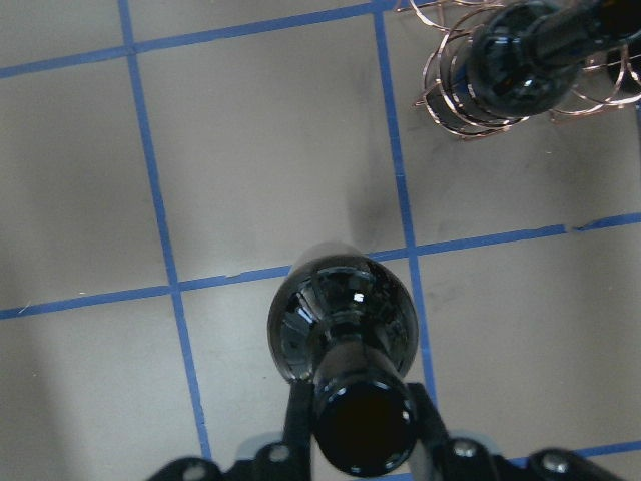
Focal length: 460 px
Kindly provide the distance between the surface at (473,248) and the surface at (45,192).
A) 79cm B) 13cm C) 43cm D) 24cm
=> C)
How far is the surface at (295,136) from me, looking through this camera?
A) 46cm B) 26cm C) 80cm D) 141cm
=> A)
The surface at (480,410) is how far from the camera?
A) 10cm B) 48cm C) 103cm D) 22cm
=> B)
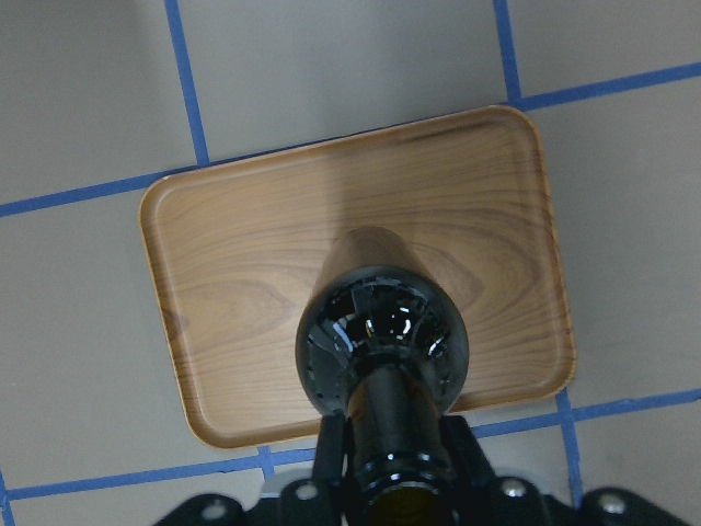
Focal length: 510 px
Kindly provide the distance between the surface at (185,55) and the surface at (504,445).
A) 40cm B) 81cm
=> A)
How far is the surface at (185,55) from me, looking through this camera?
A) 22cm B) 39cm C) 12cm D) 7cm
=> B)
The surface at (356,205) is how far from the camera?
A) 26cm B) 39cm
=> B)
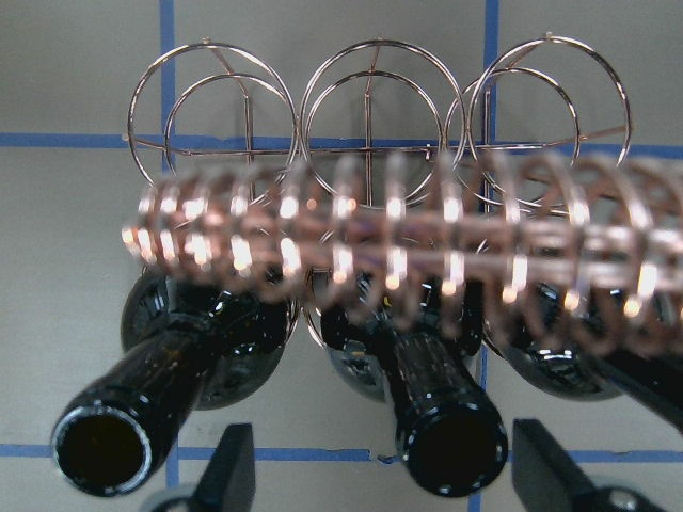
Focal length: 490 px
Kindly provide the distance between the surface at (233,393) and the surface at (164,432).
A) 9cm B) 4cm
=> A)
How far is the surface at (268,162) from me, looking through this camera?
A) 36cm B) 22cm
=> A)
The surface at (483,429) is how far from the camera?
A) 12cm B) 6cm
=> A)
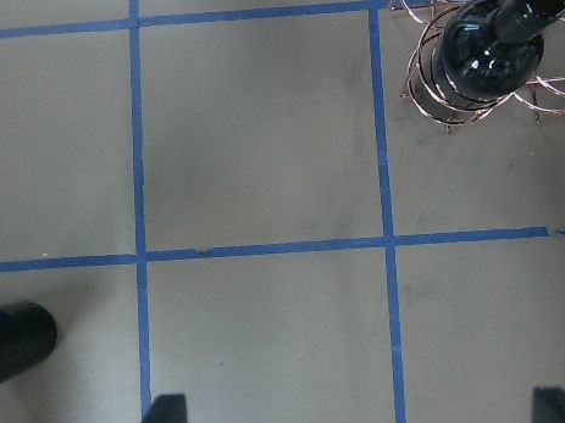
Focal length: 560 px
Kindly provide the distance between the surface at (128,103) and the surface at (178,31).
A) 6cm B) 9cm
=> B)
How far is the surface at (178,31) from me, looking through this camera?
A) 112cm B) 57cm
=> B)
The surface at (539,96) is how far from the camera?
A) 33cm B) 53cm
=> B)
